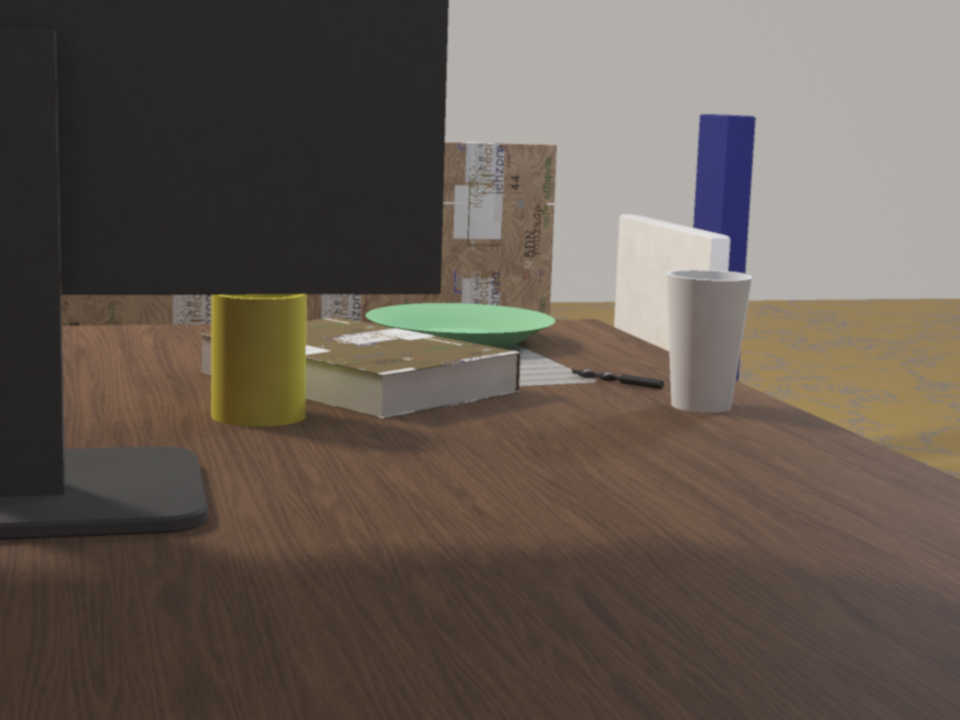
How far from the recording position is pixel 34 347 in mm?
837

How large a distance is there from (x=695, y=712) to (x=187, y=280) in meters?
0.430

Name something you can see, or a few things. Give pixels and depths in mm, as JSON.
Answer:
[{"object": "cup", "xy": [705, 336], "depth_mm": 1170}, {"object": "book", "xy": [396, 369], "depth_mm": 1141}]

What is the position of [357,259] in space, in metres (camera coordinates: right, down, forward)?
(-0.077, -0.063, 0.899)

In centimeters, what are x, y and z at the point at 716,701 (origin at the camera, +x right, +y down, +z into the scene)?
(10.1, 14.6, 61.6)

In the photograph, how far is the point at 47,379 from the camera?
0.842 meters

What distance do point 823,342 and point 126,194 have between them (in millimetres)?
4695

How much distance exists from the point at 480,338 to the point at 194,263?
56.2 cm

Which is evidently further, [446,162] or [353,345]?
[446,162]

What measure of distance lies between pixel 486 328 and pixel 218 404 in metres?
0.496

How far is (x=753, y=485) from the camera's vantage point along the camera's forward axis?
0.966 m

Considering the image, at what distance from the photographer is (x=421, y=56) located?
886 millimetres

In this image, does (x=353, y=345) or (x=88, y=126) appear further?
(x=353, y=345)

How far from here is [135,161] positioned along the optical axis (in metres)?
0.857

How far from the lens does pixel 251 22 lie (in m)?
0.858

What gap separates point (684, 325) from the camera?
1.176 meters

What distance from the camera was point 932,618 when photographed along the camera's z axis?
72.5 centimetres

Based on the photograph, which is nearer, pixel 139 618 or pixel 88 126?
pixel 139 618
